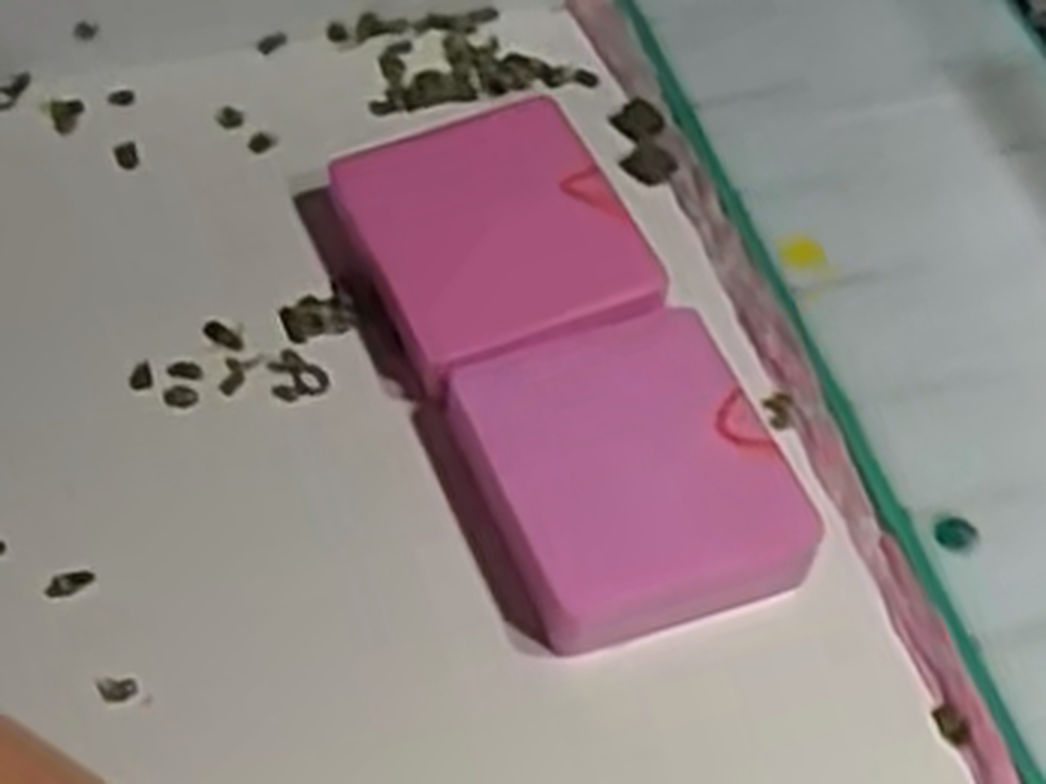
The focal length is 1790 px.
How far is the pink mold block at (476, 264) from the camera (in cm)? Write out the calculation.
Edges: (368, 284), (612, 184)
Real size ≈ 7.1 cm
Size in pixels = √((612 - 368)² + (284 - 184)²) = 264 px
Depth = focal length × real size / size in pixels = 1790 × 7.1 / 264 = 48.1 cm
